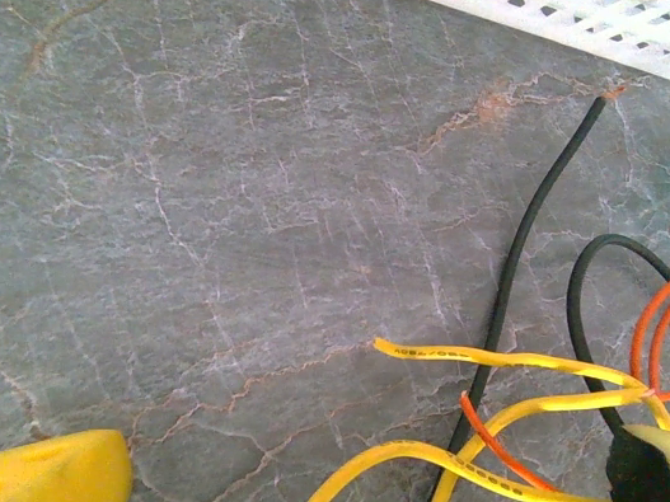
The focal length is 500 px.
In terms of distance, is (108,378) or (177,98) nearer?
(108,378)

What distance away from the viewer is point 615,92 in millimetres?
187

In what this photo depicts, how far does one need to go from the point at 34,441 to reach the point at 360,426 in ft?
0.217

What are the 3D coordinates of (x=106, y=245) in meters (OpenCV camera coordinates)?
(-0.048, -0.001, 0.106)

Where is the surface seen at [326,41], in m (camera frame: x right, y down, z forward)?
(-0.002, -0.058, 0.142)

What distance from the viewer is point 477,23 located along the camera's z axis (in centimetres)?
16.7

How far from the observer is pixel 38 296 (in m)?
0.099

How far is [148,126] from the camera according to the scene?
4.59 inches

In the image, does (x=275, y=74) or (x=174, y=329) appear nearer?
(x=174, y=329)

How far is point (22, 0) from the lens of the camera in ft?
0.373

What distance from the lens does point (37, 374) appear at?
3.76 inches

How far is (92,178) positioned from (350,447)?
82 millimetres

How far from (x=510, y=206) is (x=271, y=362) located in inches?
3.44

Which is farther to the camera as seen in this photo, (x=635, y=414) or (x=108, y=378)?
(x=635, y=414)

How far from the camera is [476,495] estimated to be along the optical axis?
0.400 ft

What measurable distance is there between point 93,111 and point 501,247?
0.112m

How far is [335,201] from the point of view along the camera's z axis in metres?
0.129
